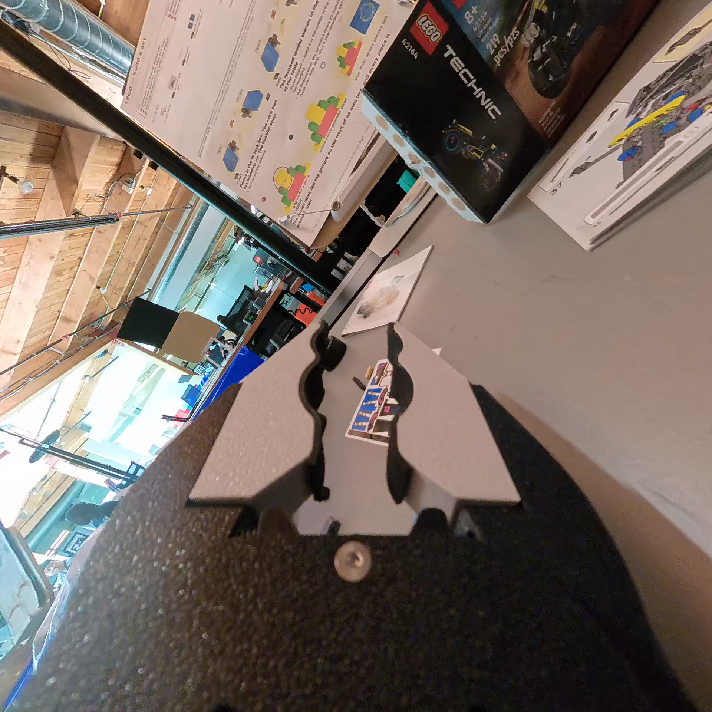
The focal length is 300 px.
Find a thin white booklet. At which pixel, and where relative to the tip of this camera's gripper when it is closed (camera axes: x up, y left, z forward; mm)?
[389,293], offset (61, -40, 207)

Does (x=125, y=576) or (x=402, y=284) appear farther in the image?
(x=402, y=284)

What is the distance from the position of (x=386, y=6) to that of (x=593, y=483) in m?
0.501

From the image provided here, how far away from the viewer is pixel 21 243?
3703mm

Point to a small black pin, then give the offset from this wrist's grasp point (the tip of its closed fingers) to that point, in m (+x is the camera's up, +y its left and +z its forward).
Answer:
[357, 382], offset (-0.041, -0.002, 0.142)

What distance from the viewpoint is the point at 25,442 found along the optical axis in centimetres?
255.9

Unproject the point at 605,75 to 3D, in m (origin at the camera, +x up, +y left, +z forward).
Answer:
(0.220, -0.195, 0.234)

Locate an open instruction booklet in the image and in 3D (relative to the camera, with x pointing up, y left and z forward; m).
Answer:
(632,127), at (0.127, -0.153, 0.166)

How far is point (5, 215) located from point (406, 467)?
5.245 meters

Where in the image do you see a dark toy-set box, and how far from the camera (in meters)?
(481, 108), 0.220 meters

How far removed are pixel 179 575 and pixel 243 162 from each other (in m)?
0.508

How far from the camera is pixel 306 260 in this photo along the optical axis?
32.75 inches

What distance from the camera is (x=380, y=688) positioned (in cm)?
3.8

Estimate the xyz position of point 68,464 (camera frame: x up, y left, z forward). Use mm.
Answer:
(-1743, 4627, 4800)

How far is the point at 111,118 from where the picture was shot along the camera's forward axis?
0.655 meters

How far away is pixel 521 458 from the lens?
2.84 inches

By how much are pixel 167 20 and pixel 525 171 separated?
57.7cm

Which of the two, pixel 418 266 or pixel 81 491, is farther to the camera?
pixel 81 491

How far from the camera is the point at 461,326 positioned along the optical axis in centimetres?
21.4

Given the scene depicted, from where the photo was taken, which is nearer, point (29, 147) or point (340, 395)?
point (340, 395)

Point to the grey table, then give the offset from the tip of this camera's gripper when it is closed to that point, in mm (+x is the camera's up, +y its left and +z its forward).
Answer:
(539,346), offset (-10, -93, -2)

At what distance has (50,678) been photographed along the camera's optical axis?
0.135 ft
